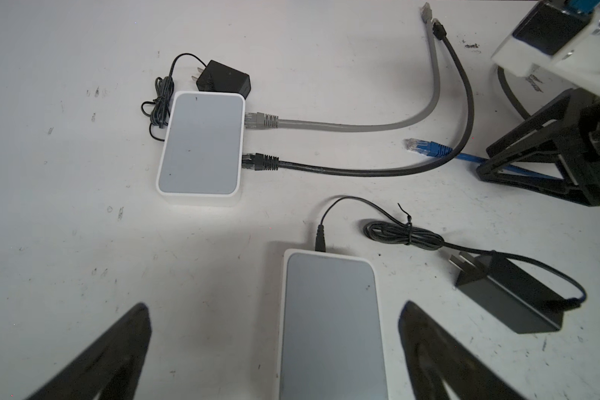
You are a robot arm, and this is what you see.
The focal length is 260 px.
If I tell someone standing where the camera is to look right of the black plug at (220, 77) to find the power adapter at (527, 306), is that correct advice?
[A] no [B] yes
[B]
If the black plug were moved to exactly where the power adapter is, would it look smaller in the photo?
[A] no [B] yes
[A]
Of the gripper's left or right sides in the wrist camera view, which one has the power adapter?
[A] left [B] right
[B]
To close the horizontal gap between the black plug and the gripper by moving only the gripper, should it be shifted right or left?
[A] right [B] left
[B]
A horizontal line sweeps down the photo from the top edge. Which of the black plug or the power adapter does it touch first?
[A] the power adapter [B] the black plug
[B]
